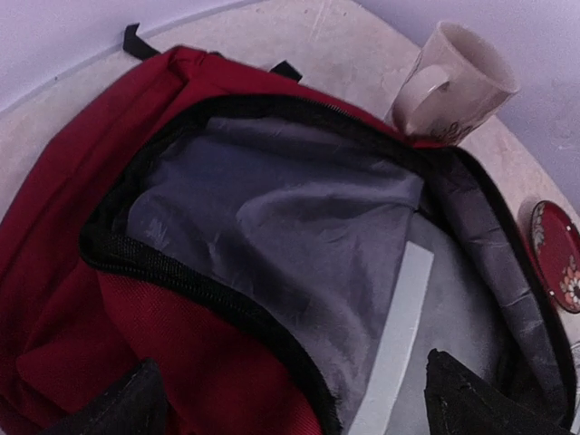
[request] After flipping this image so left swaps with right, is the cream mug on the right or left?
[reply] left
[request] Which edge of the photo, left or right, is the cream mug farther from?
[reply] left
